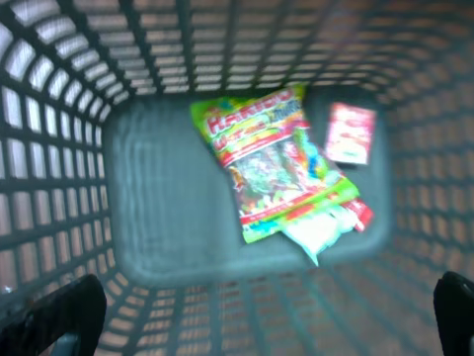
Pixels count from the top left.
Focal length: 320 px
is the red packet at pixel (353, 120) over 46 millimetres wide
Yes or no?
yes
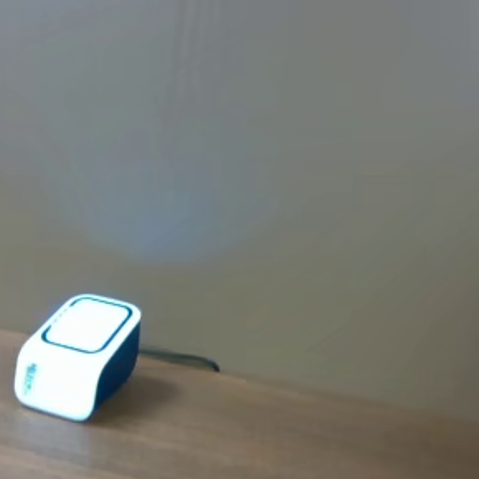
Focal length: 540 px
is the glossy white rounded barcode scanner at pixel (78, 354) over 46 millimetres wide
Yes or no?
yes
